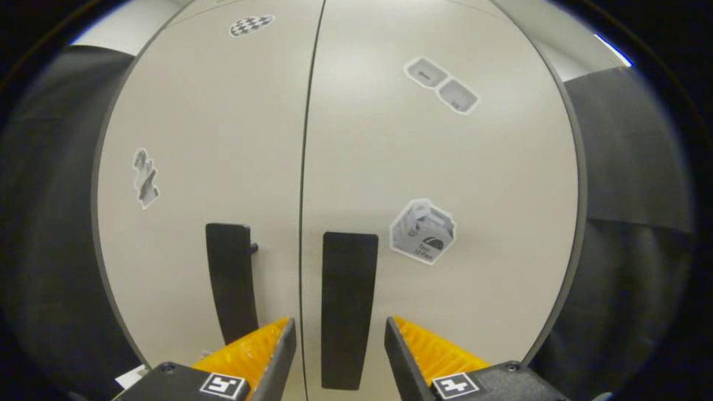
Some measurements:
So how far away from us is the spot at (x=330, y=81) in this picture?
Roughly 154 mm.

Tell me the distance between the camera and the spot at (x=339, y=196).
153 mm from the camera.

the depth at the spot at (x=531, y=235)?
Roughly 157 mm.

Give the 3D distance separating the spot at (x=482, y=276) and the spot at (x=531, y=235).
I get 60 mm.

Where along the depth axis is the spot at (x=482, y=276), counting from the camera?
Maybe 156 mm.

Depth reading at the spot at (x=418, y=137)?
That's 155 mm.

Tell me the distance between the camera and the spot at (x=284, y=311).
About 153 mm.

